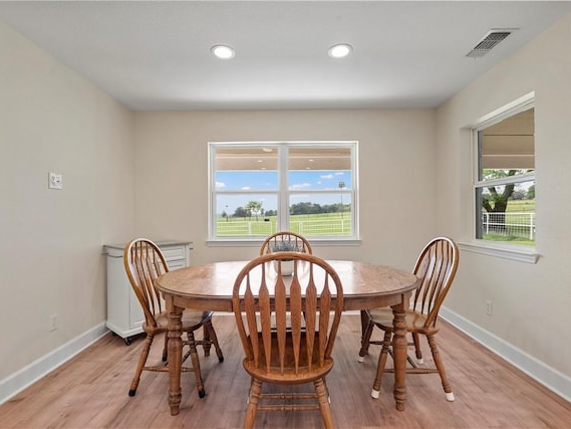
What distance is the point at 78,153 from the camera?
251cm

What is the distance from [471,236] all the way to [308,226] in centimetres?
169

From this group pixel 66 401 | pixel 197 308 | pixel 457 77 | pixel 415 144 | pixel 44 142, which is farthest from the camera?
pixel 415 144

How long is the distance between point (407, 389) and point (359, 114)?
2.75 meters

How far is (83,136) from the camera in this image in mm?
2582

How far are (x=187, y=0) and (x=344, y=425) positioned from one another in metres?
2.53

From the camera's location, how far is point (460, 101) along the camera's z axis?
2.92m

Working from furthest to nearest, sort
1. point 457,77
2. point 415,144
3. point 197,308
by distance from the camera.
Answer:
1. point 415,144
2. point 457,77
3. point 197,308

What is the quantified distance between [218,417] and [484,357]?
207 cm

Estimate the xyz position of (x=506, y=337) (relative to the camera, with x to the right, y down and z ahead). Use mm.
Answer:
(1748, 970, 2299)

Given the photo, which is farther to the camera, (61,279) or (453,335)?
(453,335)

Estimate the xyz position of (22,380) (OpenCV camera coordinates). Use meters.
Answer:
(-1.74, 1.09, 1.90)

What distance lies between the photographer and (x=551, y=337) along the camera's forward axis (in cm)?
193

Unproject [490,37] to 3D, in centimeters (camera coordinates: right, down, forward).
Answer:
(142, -123, 201)

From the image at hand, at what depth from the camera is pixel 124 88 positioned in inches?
110

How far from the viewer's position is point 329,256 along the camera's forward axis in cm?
336

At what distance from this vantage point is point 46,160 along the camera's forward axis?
216 cm

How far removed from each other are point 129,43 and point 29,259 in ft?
5.48

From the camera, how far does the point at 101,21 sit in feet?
6.00

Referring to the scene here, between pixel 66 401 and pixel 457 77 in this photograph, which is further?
pixel 457 77

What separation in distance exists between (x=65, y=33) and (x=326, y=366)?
8.67 ft

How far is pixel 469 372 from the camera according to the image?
6.82ft

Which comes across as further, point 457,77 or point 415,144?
point 415,144
